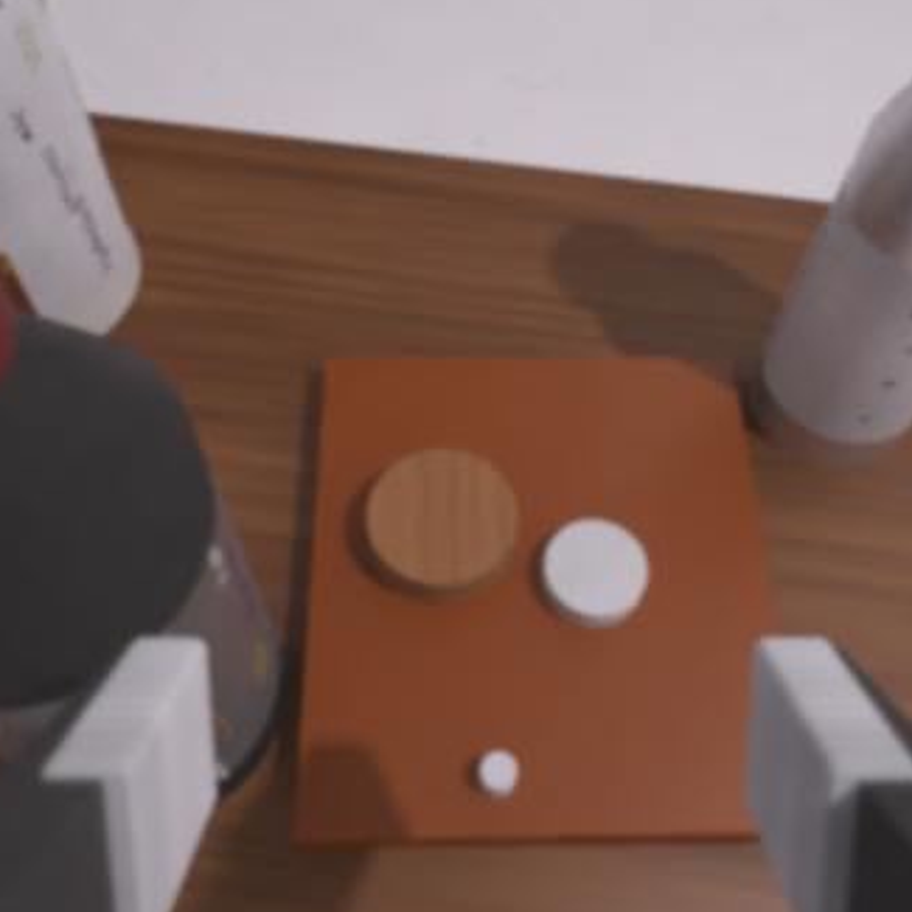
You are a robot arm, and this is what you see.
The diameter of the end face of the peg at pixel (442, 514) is 3.7 cm.
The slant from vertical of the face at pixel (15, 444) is 28°.
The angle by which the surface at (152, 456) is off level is 62°.
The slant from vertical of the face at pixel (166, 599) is 0°.
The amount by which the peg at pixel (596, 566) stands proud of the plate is 0.8 cm.
